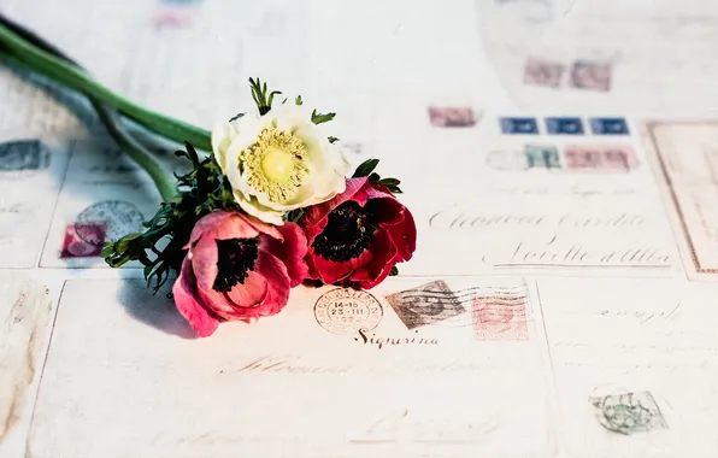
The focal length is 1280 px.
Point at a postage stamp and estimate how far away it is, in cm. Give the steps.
Position in the image: (628, 412)
Opposite edges: (590, 404), (664, 418)
Apparent size = √((664 - 590)² + (418 - 404)²) = 75 px
Physical size ≈ 2.7 cm
Distance = focal length × physical size / apparent size = 1280 × 2.7 / 75 = 46.1 cm
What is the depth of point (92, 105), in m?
0.576
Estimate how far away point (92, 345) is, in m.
0.474
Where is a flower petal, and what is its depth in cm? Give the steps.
Position in the image: (193, 303)
Opposite edges: (182, 262), (206, 335)
Apparent size = √((206 - 182)² + (335 - 262)²) = 77 px
Physical size ≈ 2.7 cm
Distance = focal length × physical size / apparent size = 1280 × 2.7 / 77 = 44.9 cm
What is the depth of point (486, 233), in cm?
52.1
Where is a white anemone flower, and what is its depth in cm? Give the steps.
Position in the image: (278, 162)
Opposite edges: (212, 144), (343, 180)
Apparent size = √((343 - 212)² + (180 - 144)²) = 136 px
Physical size ≈ 4.7 cm
Distance = focal length × physical size / apparent size = 1280 × 4.7 / 136 = 44.2 cm
